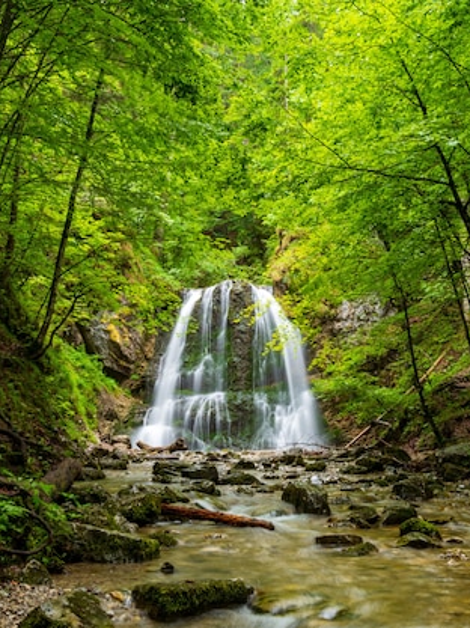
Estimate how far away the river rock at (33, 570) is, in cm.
414.1
